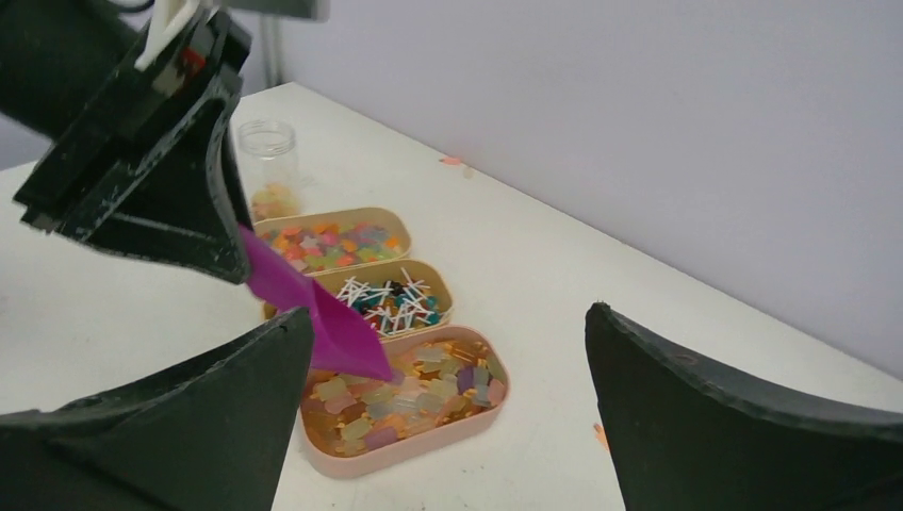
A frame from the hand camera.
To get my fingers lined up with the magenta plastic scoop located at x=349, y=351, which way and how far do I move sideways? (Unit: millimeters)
69 mm left
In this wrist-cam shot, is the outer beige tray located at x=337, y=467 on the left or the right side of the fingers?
Left
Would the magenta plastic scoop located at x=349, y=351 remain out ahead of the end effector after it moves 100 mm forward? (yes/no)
No
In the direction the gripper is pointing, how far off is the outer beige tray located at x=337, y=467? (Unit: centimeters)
2.1 cm
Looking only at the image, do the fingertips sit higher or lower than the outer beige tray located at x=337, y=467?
Higher
